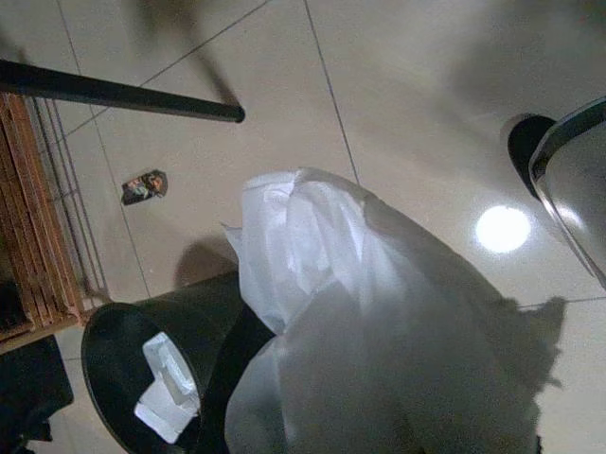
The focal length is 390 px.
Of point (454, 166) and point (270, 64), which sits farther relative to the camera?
point (270, 64)

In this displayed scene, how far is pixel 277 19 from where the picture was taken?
0.61 meters

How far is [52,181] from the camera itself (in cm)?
100.5

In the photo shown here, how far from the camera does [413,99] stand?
545mm

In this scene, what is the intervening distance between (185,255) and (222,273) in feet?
0.35

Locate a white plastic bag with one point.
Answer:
(360, 323)

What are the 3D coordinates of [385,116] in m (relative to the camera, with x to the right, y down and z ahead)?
(0.116, -0.160, 0.566)

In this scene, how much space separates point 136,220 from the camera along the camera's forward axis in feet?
2.86

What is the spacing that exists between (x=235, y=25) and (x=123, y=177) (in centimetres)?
42.9

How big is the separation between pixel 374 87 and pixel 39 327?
94.7 cm

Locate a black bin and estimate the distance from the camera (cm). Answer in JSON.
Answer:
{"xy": [133, 370], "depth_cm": 71.2}

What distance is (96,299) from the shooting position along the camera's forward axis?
3.319 ft

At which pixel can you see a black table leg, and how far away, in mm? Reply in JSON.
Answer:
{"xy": [124, 95], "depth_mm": 439}

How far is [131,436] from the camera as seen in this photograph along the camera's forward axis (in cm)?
66.5

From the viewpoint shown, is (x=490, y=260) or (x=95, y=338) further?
(x=95, y=338)

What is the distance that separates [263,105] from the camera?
2.141 feet

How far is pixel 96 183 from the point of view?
0.92m

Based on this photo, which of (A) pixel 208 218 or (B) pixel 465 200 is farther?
(A) pixel 208 218

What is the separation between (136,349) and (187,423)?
6.56 inches

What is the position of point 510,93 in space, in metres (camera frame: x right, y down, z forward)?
(0.262, -0.170, 0.492)
